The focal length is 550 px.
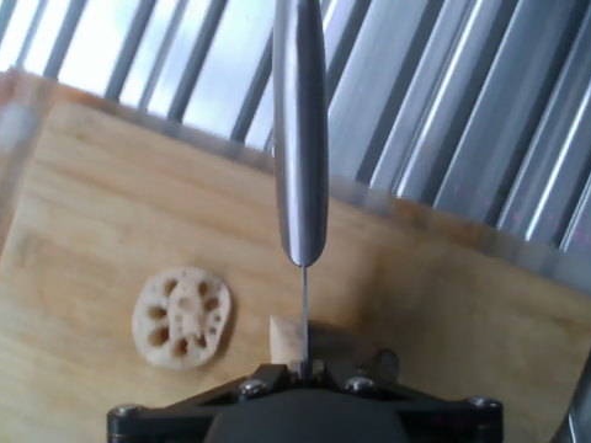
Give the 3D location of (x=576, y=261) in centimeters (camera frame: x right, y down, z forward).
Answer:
(16.0, 2.3, 31.2)

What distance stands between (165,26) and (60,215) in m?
0.127

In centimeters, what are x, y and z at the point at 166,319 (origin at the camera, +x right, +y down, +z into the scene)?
(-6.9, 5.2, 30.2)

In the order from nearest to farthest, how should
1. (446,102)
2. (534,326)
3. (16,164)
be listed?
1. (534,326)
2. (446,102)
3. (16,164)

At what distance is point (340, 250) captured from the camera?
309mm

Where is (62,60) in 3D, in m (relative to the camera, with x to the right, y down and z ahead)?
(-0.140, -0.097, 0.341)

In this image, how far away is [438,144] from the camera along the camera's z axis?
1.052 ft

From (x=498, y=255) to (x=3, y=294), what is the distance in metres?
0.285

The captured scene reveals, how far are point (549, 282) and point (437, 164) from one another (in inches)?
3.52

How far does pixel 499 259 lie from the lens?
0.990 feet

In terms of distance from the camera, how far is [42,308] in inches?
12.82

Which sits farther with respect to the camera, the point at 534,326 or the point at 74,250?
the point at 74,250

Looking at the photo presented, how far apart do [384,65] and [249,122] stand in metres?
0.086

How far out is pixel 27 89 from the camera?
0.342 meters

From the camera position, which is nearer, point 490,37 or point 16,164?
point 490,37

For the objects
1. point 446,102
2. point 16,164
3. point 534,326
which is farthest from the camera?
point 16,164

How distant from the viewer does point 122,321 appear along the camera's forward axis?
0.321 metres

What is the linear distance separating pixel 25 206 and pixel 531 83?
0.298 m

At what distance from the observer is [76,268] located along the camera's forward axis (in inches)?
12.71

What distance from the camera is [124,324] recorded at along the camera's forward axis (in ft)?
1.053

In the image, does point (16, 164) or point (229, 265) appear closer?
point (229, 265)

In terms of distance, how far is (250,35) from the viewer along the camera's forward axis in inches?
13.02

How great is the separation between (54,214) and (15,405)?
4.42 inches
